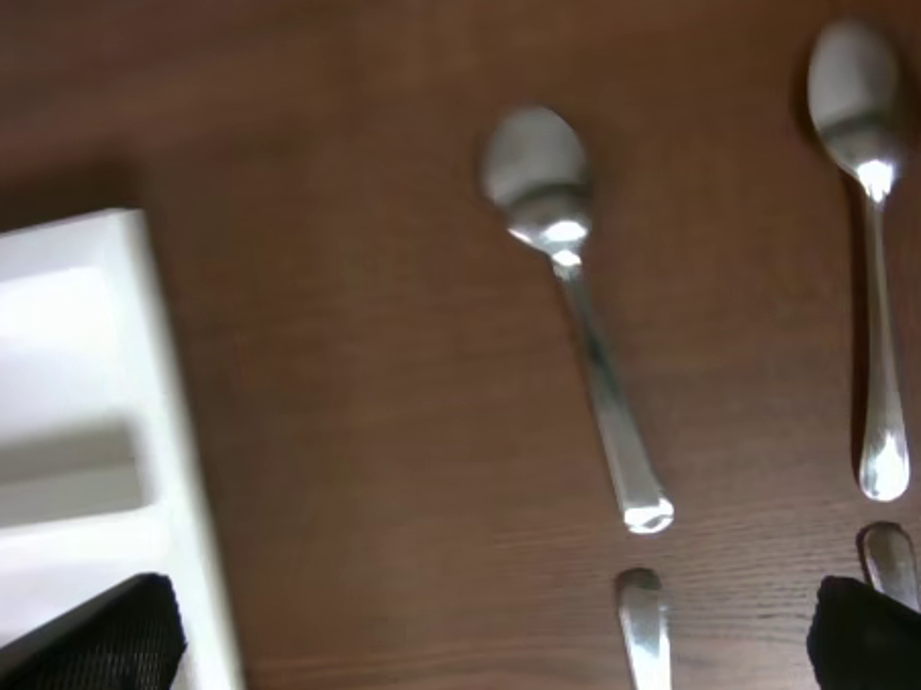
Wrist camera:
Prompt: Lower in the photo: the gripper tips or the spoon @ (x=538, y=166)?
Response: The gripper tips.

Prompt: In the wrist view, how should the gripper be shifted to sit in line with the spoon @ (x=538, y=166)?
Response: 19 millimetres right; 32 millimetres up.

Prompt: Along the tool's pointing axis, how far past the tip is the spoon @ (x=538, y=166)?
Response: 210 millimetres.

